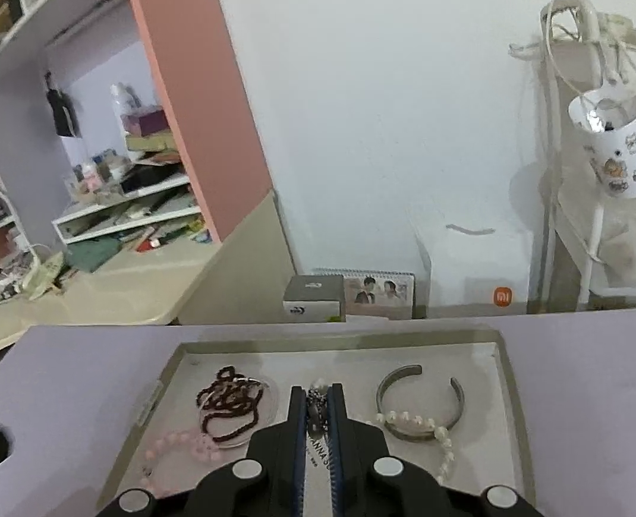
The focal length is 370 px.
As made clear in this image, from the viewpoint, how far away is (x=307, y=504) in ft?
0.654

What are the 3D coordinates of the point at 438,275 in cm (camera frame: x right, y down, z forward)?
(24.4, 3.0, 71.3)

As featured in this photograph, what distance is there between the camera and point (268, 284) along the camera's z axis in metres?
0.748

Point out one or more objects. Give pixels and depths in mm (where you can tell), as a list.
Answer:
- pearl bracelet (440, 432)
- tray (509, 387): 229 mm
- dark bead strand (228, 405)
- open metal cuff (421, 402): 251 mm
- pink bracelet (175, 447)

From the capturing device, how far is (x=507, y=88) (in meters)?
0.563

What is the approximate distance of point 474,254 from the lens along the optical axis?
0.678 meters

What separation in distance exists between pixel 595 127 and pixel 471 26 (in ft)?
1.215

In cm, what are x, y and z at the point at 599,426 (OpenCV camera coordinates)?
(20.7, 11.4, 18.7)

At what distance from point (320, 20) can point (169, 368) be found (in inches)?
24.88

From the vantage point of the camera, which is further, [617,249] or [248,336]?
[617,249]

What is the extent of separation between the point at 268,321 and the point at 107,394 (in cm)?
42.9

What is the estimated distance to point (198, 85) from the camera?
0.547m

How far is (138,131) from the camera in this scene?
1.981 feet

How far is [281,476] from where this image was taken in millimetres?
70

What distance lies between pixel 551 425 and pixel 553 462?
3.1 cm

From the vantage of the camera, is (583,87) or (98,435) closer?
(98,435)

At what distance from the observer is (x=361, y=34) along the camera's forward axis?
1.918 ft

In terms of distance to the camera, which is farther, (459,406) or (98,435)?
(98,435)
